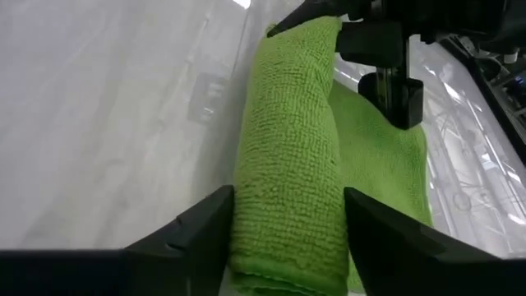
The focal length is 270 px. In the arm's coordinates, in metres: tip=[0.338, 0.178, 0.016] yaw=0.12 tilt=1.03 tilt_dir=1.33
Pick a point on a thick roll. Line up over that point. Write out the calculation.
Thick roll: pixel (287, 141)
Spot straight below the gripper: (288, 194)
Error right in the image ≈ -0.009 m
Error up in the image ≈ 0.016 m
Image right, in the arm's axes = (cos(yaw), sin(yaw)) = (cos(0.12), sin(0.12)) = (0.993, 0.120)
Image up, in the arm's axes = (-sin(yaw), cos(yaw)) = (-0.120, 0.993)
Move = error right * image right + error up * image up = -0.009 * (0.993, 0.120) + 0.016 * (-0.120, 0.993) = (-0.011, 0.015) m
Target = tip + move = (0.338, 0.178) + (-0.011, 0.015) = (0.327, 0.193) m
Distance to move = sqrt((-0.011)^2 + 0.015^2) = 0.019 m
Lined up to begin with (within 0.02 m)? 0.019 < 0.02, so yes
